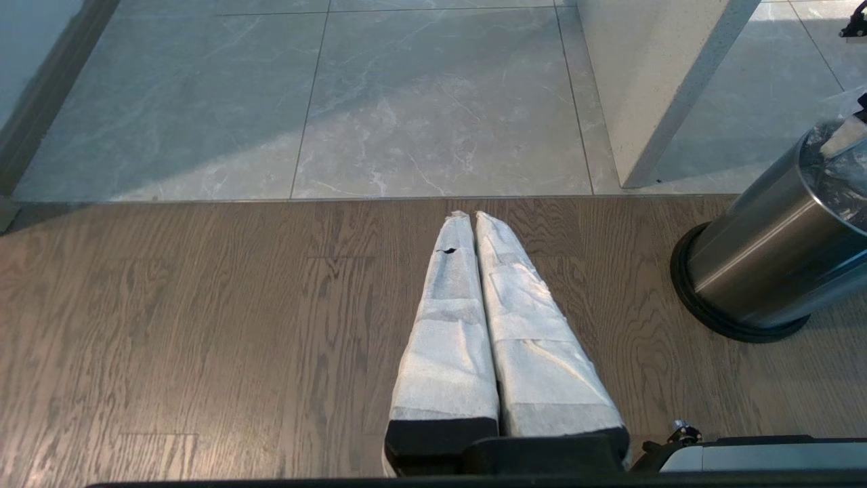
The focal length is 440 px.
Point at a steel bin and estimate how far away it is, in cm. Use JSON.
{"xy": [758, 272], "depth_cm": 61.0}
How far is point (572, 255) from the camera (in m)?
0.808
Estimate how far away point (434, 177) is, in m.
0.902
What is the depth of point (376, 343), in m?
0.743
